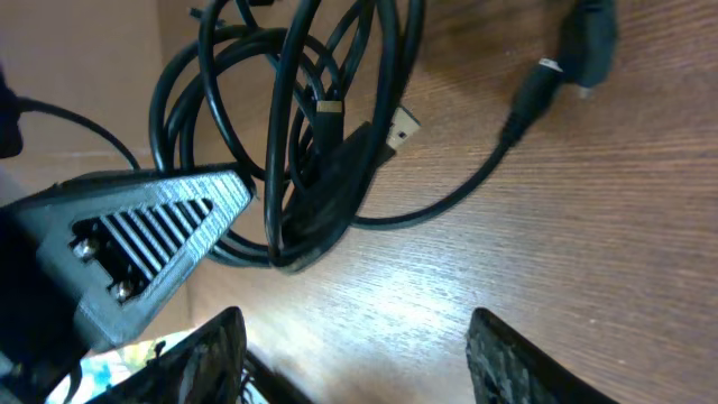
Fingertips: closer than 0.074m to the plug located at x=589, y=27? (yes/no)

No

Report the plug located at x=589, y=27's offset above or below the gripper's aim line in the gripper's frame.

Up by 0.074m

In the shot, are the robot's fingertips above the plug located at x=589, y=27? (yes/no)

No

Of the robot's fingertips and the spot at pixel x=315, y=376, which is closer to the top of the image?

The robot's fingertips

